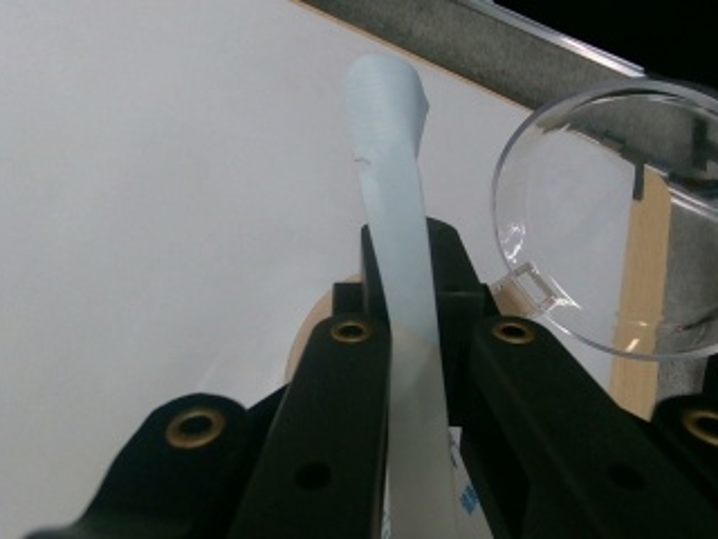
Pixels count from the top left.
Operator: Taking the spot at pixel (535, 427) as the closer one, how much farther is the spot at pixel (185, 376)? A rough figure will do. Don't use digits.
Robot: seventeen centimetres
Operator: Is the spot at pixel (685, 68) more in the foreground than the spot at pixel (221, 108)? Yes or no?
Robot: no
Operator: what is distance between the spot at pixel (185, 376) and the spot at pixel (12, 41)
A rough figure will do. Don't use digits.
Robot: twenty-two centimetres
